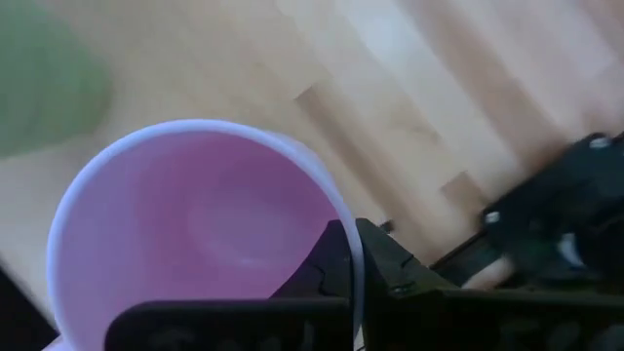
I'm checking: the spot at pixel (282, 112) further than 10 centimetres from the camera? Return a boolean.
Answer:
true
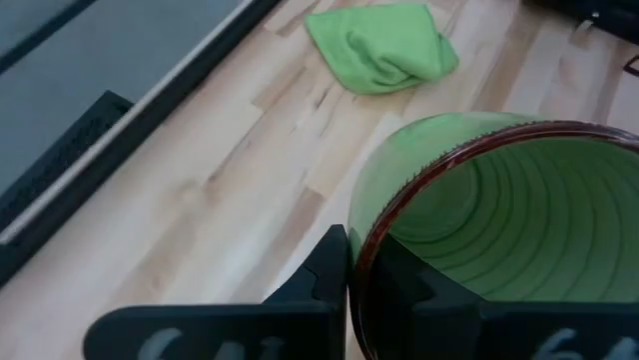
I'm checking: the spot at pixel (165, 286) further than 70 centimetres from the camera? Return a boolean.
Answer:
false
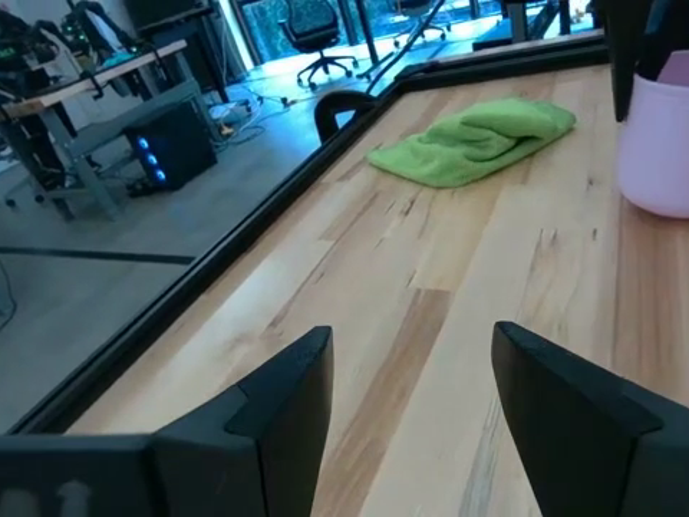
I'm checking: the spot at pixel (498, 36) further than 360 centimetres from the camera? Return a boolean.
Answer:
false
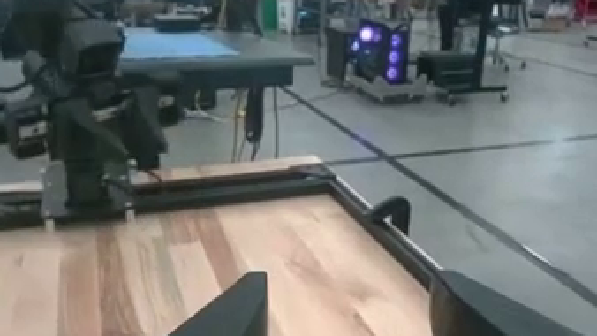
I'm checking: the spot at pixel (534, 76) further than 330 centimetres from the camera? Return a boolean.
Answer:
true
